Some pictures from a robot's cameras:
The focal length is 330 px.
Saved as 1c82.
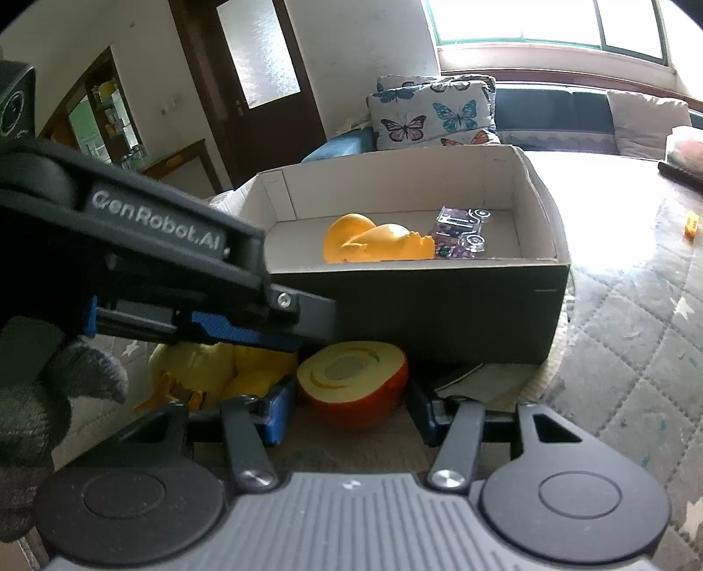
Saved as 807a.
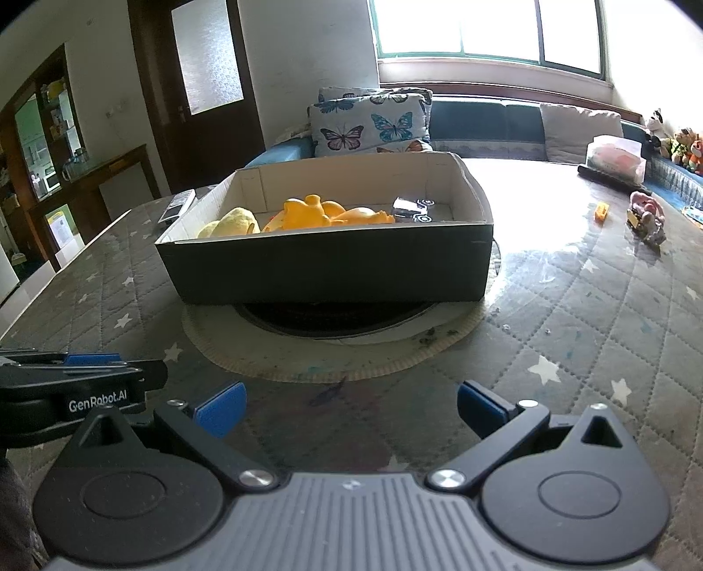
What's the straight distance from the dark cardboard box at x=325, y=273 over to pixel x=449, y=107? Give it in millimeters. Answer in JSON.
{"value_mm": 1809}

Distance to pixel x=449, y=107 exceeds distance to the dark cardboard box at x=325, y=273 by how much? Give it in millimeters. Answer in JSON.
{"value_mm": 1315}

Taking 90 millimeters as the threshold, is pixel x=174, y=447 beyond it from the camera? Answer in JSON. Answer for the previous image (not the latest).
{"value": false}

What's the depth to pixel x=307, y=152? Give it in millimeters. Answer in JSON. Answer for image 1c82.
{"value_mm": 2173}

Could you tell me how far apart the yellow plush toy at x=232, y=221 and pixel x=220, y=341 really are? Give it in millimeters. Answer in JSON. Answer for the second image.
{"value_mm": 109}

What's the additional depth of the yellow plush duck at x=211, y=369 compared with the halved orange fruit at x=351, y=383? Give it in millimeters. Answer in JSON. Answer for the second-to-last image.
{"value_mm": 30}

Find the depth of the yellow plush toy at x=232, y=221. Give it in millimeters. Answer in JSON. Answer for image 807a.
{"value_mm": 278}

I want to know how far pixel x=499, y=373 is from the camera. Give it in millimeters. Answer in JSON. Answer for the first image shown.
{"value_mm": 167}

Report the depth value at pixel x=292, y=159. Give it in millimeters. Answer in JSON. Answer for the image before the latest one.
{"value_mm": 2241}

